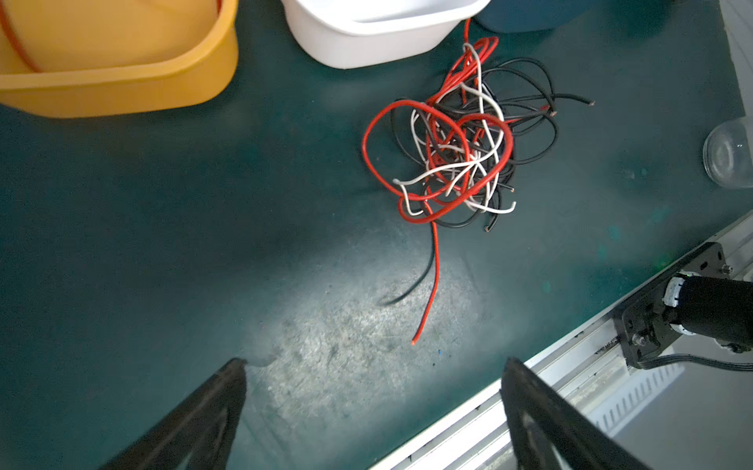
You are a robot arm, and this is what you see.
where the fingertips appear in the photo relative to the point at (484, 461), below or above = above
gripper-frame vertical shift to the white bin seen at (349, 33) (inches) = up by 4.5
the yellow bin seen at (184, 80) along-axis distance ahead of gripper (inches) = 4.3
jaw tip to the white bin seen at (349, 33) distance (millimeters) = 174
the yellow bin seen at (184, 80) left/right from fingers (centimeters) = left by 10.5
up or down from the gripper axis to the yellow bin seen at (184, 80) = up
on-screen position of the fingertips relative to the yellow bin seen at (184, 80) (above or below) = below
